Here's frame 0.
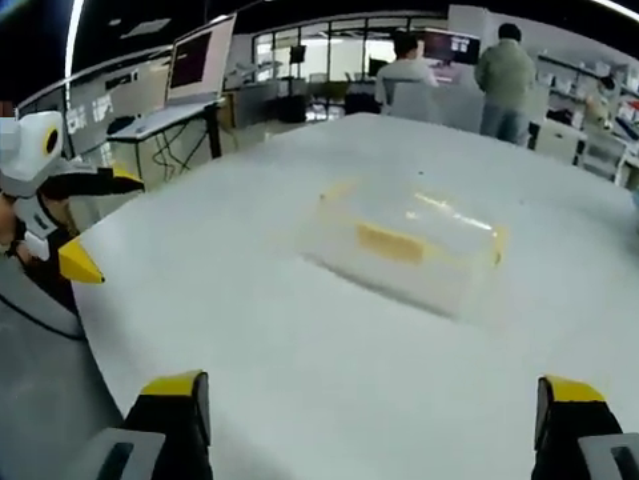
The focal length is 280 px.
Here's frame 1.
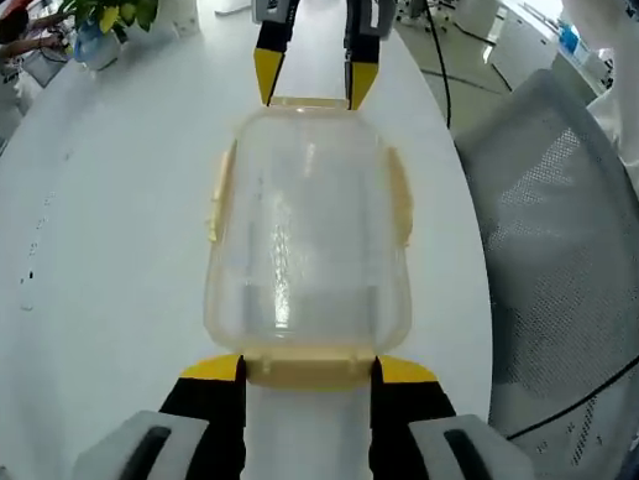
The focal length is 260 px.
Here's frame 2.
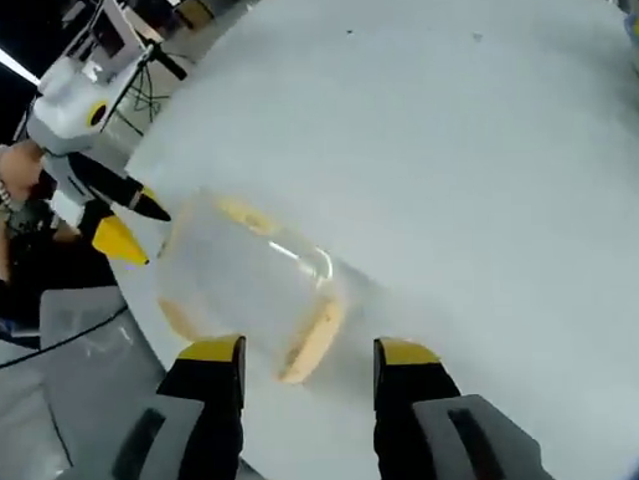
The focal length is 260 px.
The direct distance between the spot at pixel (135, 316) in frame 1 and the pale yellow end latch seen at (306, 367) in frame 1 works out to 200 millimetres.
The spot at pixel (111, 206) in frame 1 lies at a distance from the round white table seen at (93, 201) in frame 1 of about 47 millimetres.
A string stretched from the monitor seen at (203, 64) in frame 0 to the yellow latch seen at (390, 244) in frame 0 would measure 775 millimetres.
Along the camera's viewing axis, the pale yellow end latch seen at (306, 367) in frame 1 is 116 millimetres out.
